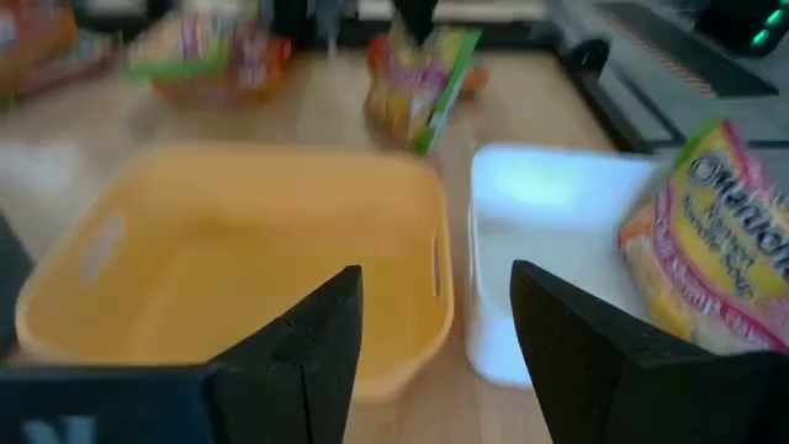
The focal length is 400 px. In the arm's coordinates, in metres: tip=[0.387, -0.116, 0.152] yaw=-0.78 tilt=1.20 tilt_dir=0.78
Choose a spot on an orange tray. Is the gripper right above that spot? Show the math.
Orange tray: pixel (234, 247)
Where the gripper would land: below the image
Error right in the image: about -0.127 m
Error up in the image: about 0.148 m
Image right, in the arm's axes = (cos(yaw), sin(yaw)) = (cos(-0.78), sin(-0.78)) = (0.711, -0.703)
Image up, in the arm's axes = (-sin(yaw), cos(yaw)) = (0.703, 0.711)
Move = error right * image right + error up * image up = -0.127 * (0.711, -0.703) + 0.148 * (0.703, 0.711) = (0.014, 0.195) m
Goal = tip + move = (0.387, -0.116) + (0.014, 0.195) = (0.401, 0.079) m
Length of the move = sqrt(0.014^2 + 0.195^2) = 0.196 m
Lined up (within 0.02 m)? 0.196 >= 0.02, so no
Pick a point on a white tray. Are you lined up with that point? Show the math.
White tray: pixel (555, 211)
Where the gripper would land: below the image
Error right in the image: about 0.127 m
Error up in the image: about 0.185 m
Image right, in the arm's axes = (cos(yaw), sin(yaw)) = (cos(-0.78), sin(-0.78)) = (0.711, -0.703)
Image up, in the arm's axes = (-sin(yaw), cos(yaw)) = (0.703, 0.711)
Move = error right * image right + error up * image up = 0.127 * (0.711, -0.703) + 0.185 * (0.703, 0.711) = (0.220, 0.042) m
Goal = tip + move = (0.387, -0.116) + (0.220, 0.042) = (0.607, -0.074) m
Length of the move = sqrt(0.220^2 + 0.042^2) = 0.224 m
Lined up (within 0.02 m)? 0.224 >= 0.02, so no
